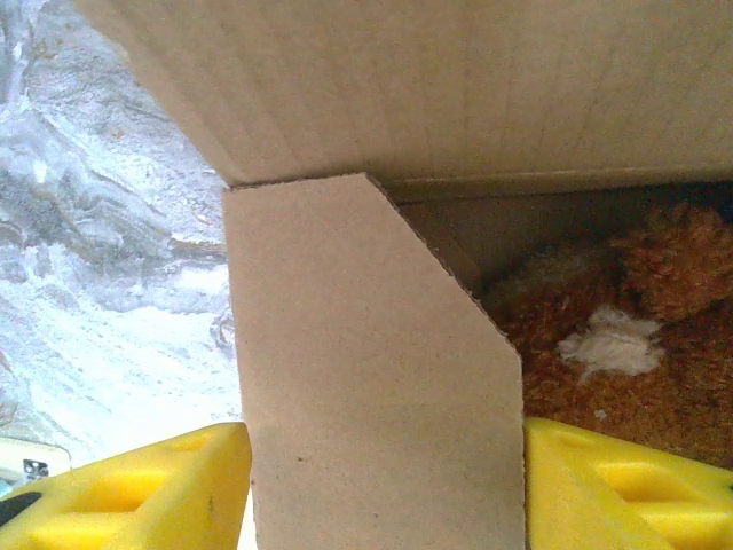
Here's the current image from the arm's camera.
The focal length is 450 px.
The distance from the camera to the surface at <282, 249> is 90 mm.
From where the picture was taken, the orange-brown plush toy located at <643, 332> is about 157 mm away.
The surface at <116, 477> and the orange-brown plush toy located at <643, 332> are 161 mm apart.
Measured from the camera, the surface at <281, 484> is 95 mm away.
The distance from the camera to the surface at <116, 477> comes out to 70 mm.
